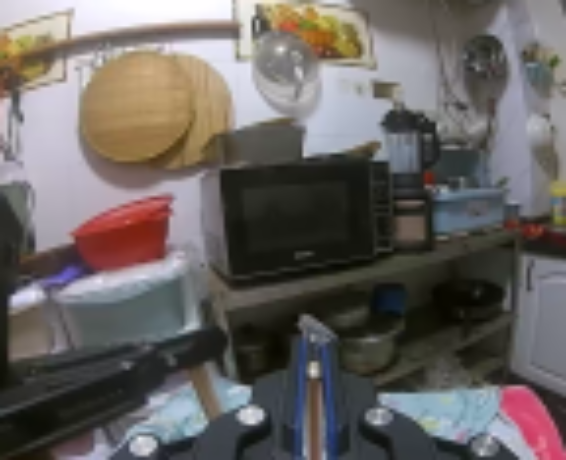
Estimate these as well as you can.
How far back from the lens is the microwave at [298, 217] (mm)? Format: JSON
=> {"answer_mm": 827}
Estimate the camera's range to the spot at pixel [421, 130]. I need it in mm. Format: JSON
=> {"answer_mm": 978}
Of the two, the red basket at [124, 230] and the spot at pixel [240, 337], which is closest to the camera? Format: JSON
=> {"answer": "red basket at [124, 230]"}
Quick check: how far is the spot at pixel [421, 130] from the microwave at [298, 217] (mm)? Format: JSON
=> {"answer_mm": 504}
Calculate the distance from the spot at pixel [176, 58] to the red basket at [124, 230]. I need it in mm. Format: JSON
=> {"answer_mm": 634}
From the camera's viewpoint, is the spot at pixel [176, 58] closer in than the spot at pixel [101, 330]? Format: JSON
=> {"answer": false}
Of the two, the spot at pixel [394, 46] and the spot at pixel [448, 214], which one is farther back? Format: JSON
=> {"answer": "spot at pixel [394, 46]"}
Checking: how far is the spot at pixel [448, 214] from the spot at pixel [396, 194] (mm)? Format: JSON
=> {"answer_mm": 255}
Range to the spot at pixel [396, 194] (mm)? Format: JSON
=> {"answer_mm": 973}
